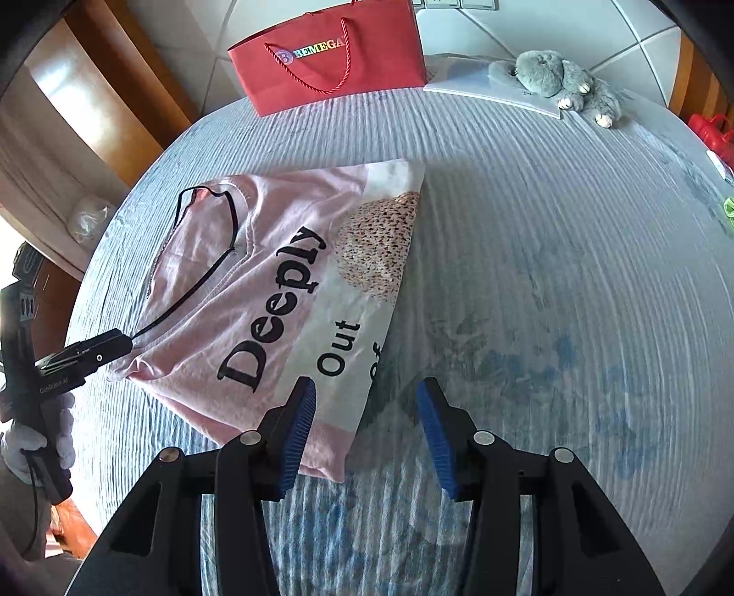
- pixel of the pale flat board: [481, 86]
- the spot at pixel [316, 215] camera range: 19 cm
